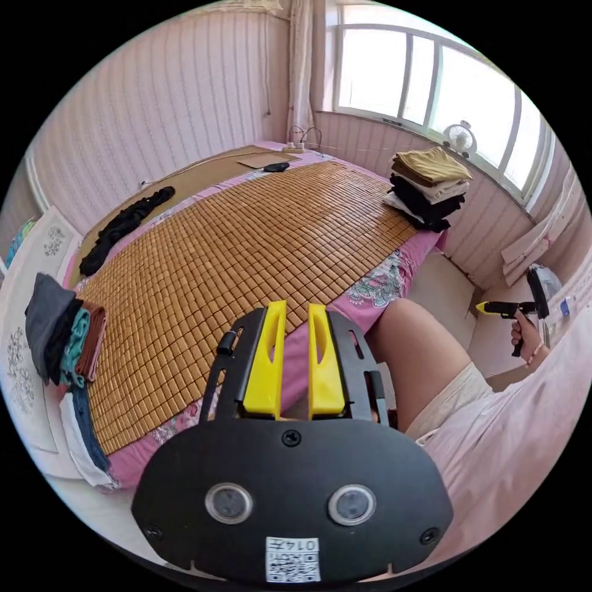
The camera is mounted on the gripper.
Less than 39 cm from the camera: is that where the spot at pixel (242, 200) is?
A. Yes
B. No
B. No
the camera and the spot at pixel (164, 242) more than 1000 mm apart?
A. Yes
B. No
B. No
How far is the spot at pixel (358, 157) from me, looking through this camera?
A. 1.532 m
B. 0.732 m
A. 1.532 m
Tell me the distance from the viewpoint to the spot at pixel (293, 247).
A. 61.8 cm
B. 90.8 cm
A. 61.8 cm
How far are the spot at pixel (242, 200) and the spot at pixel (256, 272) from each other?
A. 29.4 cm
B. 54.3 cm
B. 54.3 cm
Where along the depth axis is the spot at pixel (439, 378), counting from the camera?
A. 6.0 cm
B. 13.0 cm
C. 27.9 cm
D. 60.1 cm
C. 27.9 cm
